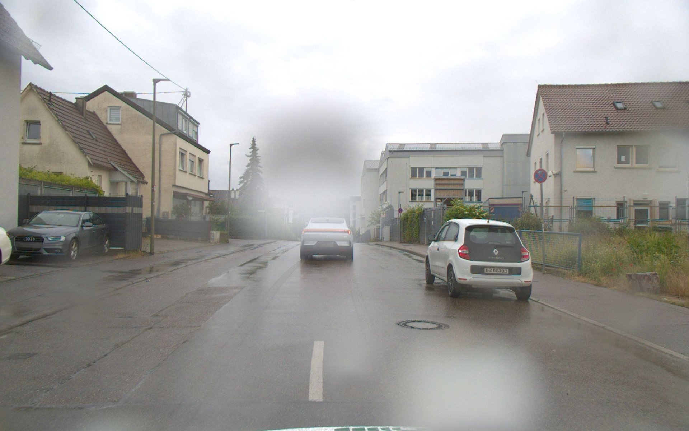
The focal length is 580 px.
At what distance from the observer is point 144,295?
36.4 ft

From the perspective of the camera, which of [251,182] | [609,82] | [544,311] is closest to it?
[544,311]

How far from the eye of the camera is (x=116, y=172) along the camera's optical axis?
108ft

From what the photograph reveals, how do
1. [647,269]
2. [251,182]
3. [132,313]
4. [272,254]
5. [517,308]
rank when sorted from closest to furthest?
[132,313] < [517,308] < [647,269] < [272,254] < [251,182]

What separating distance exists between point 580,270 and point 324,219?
9.15 m

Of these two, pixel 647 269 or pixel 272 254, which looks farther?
pixel 272 254

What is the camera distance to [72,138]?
97.9 ft

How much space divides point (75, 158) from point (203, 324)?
25.3 meters

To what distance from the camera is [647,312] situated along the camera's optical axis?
9.70 metres

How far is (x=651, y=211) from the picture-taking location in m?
36.3

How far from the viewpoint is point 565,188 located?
37.0 m

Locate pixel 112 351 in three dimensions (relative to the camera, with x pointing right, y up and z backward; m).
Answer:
(-2.71, -1.51, -6.59)

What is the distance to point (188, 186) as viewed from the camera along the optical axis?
41091 millimetres

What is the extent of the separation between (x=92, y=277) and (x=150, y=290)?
2.64 metres

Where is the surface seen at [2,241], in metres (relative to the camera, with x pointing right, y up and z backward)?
(-7.44, -0.61, -12.39)

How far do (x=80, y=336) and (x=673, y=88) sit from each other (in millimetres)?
43008

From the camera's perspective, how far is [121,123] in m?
37.8

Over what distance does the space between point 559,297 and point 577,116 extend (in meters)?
29.4

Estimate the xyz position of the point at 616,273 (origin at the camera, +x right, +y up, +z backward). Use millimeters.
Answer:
(7121, -1560, -15512)

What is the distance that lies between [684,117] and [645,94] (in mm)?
3923

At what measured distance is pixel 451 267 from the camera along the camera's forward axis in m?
12.0
